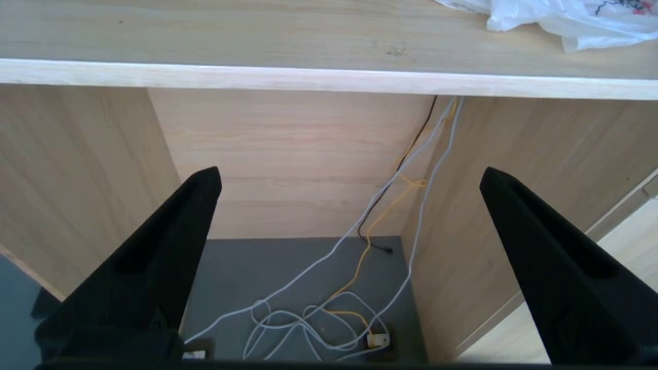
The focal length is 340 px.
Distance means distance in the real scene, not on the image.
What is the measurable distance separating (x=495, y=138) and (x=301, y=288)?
74.4 cm

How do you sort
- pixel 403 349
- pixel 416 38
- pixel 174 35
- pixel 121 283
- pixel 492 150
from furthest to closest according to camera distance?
pixel 403 349, pixel 492 150, pixel 416 38, pixel 174 35, pixel 121 283

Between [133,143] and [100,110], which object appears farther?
[133,143]

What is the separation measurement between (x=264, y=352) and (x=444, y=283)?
562mm

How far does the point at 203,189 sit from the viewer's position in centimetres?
11.3

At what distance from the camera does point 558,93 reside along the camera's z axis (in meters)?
0.29

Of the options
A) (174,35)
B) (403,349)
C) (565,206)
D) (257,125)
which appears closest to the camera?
(174,35)

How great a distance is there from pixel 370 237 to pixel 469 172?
0.54m

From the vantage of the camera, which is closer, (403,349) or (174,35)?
(174,35)

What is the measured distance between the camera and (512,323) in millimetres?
686

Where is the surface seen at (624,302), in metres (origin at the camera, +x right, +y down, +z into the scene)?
(0.066, 0.024, 0.075)

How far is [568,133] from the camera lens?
50.9 cm

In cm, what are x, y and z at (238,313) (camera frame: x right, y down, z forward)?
(-28.1, 37.6, 105.9)

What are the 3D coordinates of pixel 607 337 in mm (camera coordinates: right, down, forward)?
(61, 31, 74)

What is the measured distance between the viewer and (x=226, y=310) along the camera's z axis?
1.06 meters

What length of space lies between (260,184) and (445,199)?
1.752 feet

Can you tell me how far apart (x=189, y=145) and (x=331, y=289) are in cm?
62.8

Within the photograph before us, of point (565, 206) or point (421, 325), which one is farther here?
point (421, 325)

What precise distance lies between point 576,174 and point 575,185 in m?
0.02

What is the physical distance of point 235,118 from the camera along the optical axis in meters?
0.85

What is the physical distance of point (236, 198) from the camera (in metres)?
1.07

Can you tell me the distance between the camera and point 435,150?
930 millimetres

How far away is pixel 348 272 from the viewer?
1.16 meters
